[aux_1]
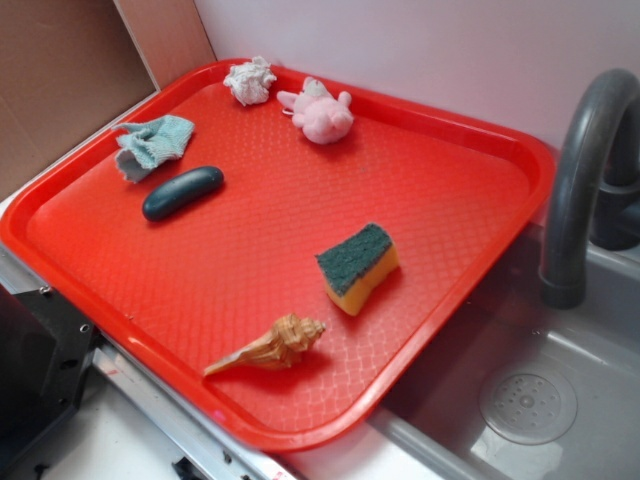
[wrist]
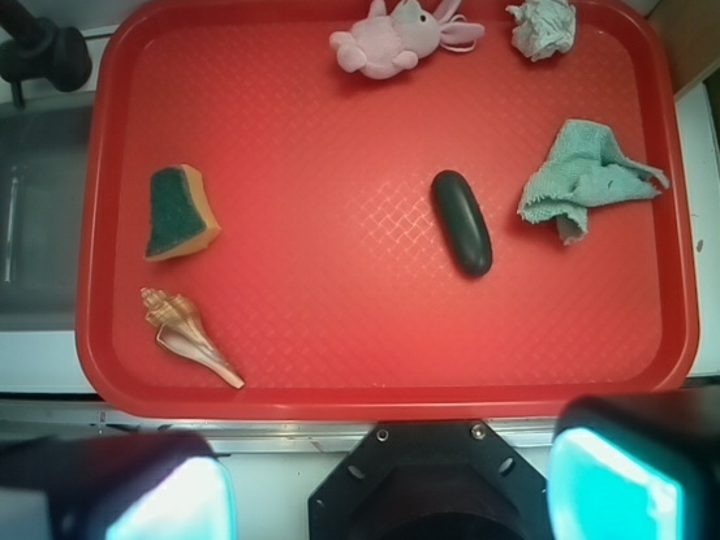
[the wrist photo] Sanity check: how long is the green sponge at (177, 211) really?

6 cm.

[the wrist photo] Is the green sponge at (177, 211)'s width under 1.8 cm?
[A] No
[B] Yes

A

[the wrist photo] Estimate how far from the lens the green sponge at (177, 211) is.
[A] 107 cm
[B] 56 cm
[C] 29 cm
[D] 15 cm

C

